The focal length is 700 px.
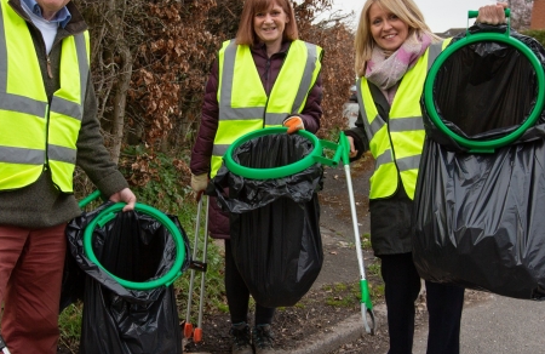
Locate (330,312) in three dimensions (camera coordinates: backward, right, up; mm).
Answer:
(-4316, 357, -844)

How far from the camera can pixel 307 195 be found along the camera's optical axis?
297cm

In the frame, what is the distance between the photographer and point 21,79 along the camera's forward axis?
2.42 meters

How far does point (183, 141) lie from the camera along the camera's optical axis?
6.56 m

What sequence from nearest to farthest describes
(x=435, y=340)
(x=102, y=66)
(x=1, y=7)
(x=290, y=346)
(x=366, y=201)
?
(x=1, y=7), (x=435, y=340), (x=290, y=346), (x=102, y=66), (x=366, y=201)

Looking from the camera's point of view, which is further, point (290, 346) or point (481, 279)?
point (290, 346)

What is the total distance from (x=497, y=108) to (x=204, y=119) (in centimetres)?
144

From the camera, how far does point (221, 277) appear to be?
4.67m

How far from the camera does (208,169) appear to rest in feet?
11.7

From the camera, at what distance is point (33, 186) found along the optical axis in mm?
2497

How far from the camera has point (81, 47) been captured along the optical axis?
2.70 metres

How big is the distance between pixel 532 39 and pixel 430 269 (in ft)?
3.07

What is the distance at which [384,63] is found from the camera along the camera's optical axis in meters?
3.05

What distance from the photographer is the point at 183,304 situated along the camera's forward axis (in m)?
4.24

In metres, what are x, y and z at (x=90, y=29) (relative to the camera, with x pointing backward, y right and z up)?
(-4.30, -1.12, 0.90)

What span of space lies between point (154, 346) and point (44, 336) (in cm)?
49

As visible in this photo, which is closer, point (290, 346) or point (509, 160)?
point (509, 160)

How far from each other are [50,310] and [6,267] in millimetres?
351

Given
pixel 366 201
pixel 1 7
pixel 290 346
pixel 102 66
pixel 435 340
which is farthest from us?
pixel 366 201

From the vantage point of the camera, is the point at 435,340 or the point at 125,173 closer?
the point at 435,340

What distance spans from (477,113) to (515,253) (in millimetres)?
642

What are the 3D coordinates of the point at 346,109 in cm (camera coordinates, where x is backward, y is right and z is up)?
(-1110, 116, 104)

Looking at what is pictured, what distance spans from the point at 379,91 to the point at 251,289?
1.05 meters
